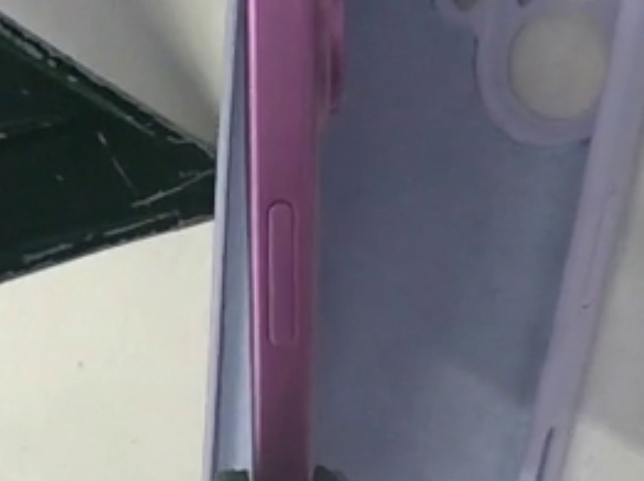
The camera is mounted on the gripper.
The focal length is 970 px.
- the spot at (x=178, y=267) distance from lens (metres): 0.217
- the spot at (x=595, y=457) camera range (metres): 0.162
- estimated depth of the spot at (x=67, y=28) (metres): 0.223
